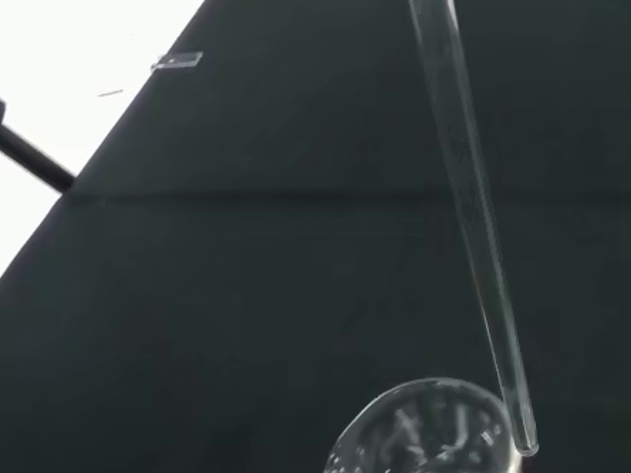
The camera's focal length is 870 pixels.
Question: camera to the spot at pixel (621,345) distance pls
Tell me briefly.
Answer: Approximately 18 inches.

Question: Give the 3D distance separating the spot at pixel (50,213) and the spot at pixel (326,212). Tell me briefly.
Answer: ~9 inches

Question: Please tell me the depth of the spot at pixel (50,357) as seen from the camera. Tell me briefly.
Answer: 22 inches, roughly.

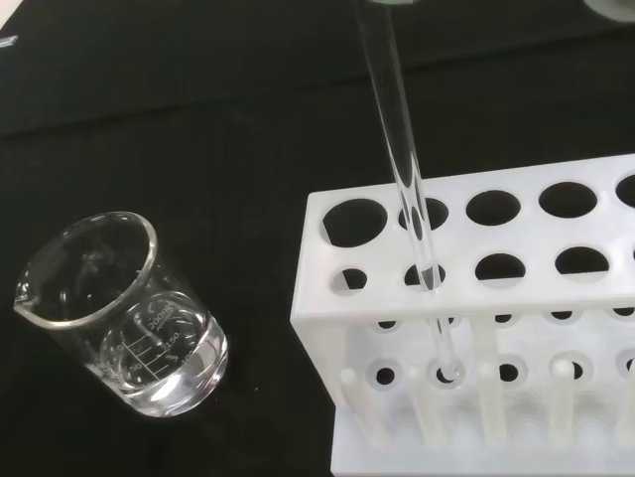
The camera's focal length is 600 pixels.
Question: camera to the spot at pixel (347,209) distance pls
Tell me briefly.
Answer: Approximately 11 inches.

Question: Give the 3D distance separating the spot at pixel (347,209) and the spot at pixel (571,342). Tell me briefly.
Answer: ~5 inches

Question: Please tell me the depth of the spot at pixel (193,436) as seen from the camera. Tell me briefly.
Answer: 13 inches, roughly.

